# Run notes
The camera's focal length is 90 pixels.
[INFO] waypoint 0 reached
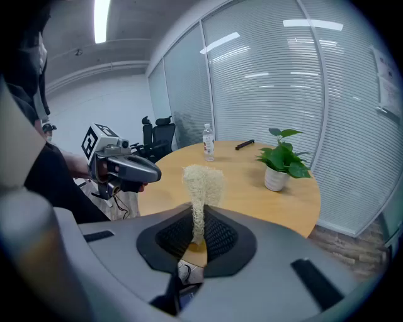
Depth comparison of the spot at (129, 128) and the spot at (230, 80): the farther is the spot at (129, 128).
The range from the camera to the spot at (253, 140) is 83 cm.
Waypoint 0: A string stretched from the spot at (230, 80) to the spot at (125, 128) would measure 266 cm.
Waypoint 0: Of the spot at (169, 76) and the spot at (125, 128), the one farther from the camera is the spot at (125, 128).
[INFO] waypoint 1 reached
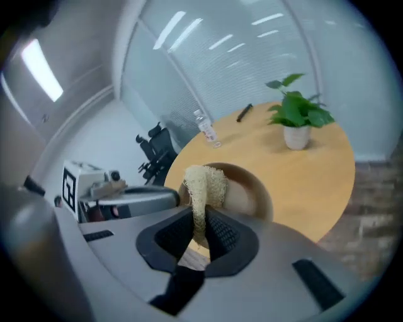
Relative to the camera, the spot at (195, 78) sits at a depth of 82 cm.
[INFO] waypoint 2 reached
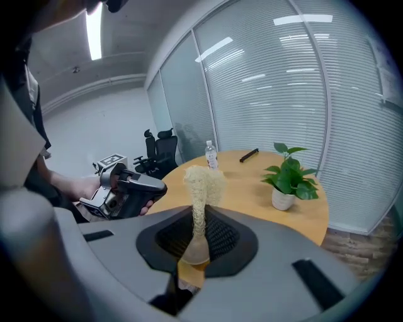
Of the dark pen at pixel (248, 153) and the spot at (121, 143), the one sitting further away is the spot at (121, 143).
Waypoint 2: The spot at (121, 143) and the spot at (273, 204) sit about 308 cm from each other.
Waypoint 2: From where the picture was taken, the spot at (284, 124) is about 60 cm away.
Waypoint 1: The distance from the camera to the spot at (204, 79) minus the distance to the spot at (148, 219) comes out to 73 cm.
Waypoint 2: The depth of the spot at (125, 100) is 193 cm.
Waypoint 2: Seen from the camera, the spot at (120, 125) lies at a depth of 200 cm.
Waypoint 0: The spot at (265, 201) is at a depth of 28 cm.
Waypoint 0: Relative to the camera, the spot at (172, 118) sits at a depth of 196 cm.
